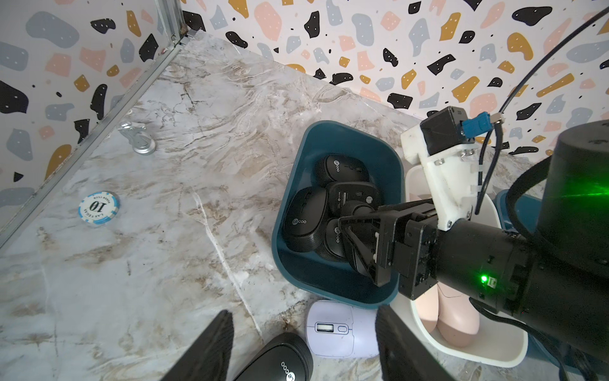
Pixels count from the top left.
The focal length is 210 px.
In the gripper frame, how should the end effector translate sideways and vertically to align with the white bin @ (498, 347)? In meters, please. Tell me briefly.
You'd move 0.254m to the right and 0.195m down.

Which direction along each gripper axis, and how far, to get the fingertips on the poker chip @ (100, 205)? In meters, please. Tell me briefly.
Go 0.256m to the left, 0.043m down and 0.178m forward.

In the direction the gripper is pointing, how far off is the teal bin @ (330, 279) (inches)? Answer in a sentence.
Along the tool axis, the teal bin @ (330, 279) sits beyond the tool tip by 6.1in.

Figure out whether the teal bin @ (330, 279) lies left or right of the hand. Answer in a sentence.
To grasp the teal bin @ (330, 279), the jaws have to slide right.

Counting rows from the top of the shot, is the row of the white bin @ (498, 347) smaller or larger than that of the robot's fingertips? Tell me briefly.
The row number is larger for the white bin @ (498, 347).

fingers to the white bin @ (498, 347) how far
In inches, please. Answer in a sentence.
The gap between the jaw tips and the white bin @ (498, 347) is about 13.2in.

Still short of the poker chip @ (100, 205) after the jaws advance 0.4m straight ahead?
no

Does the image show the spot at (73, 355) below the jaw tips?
Yes.

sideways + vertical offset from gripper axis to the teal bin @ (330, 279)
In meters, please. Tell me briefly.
Shift 0.042m to the right and 0.140m down.

